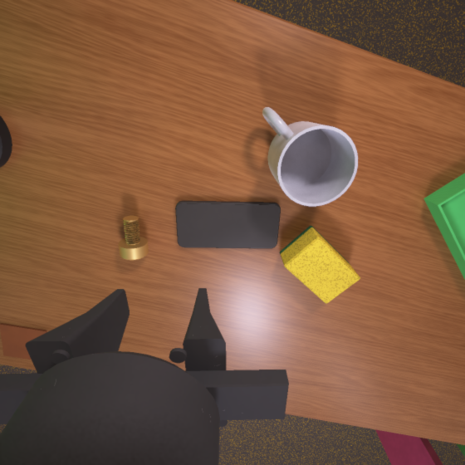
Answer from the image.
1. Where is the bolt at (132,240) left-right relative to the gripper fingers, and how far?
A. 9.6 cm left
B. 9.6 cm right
A.
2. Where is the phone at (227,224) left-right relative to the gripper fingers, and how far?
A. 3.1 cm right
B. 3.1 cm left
A.
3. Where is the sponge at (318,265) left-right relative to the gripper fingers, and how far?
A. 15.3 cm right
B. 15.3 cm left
A.
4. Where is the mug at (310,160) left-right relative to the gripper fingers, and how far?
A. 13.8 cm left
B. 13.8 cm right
B.
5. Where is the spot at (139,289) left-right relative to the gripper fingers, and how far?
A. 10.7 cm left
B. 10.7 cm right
A.
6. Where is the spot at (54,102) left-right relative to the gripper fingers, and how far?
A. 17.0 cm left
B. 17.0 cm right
A.
